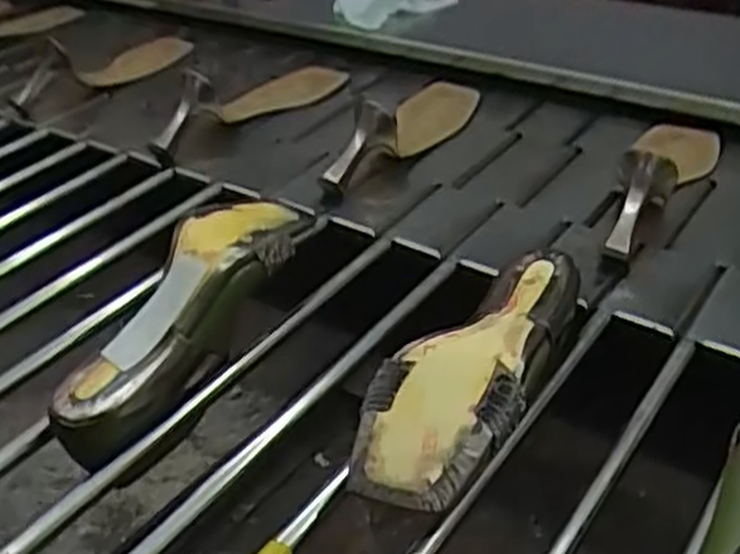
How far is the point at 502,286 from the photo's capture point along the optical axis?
1.925ft

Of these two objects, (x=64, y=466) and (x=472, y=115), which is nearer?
(x=64, y=466)

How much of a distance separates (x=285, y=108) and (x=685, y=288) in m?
0.453

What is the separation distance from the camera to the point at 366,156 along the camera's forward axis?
781mm

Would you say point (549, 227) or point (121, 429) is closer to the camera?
point (121, 429)

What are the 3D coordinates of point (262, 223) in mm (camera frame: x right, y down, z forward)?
(-75, -38, 613)

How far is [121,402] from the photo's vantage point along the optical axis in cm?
54.0

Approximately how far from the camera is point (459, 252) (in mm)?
694

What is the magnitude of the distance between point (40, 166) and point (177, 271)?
0.328 m

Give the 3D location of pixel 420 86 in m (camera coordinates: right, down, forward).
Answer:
(0.056, -0.213, 0.966)

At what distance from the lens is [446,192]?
763 millimetres

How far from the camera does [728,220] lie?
0.718 m

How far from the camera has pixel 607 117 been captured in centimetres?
86.2

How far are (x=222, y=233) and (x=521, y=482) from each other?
33.3 centimetres

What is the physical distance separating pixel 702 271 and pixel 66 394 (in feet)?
1.516

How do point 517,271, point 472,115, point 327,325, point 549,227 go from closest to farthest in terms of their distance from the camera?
point 517,271, point 549,227, point 327,325, point 472,115

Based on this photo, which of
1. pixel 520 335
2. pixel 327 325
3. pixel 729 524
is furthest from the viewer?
pixel 327 325

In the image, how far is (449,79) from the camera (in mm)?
908

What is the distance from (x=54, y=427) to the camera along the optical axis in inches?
21.33

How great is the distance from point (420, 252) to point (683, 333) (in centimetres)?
21.2

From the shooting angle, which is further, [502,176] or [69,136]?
[69,136]

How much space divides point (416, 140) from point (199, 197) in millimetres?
210

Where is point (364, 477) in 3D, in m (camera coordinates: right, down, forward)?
(-0.003, 0.112, 0.484)
